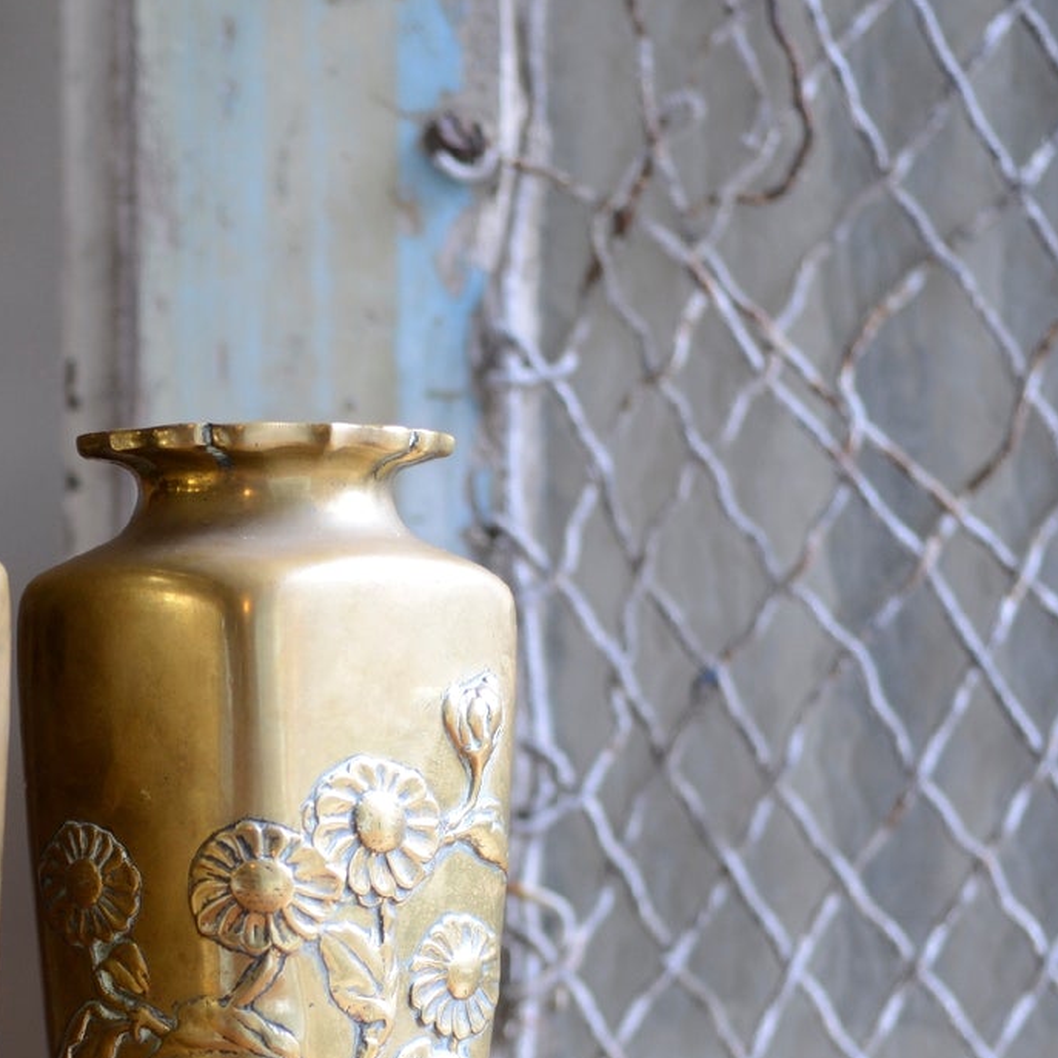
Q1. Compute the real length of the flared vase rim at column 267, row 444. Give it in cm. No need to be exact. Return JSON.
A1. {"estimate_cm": 8}

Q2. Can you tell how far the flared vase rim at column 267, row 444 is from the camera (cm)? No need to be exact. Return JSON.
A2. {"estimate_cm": 77}

